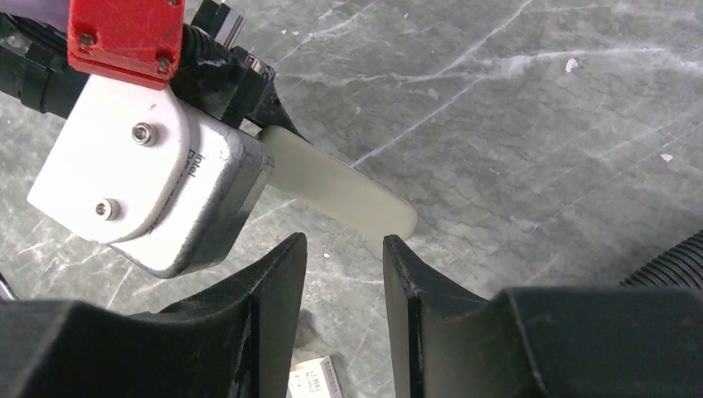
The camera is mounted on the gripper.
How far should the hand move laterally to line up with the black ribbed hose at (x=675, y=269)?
166 mm right
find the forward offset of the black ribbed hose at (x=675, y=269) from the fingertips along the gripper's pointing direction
7 mm
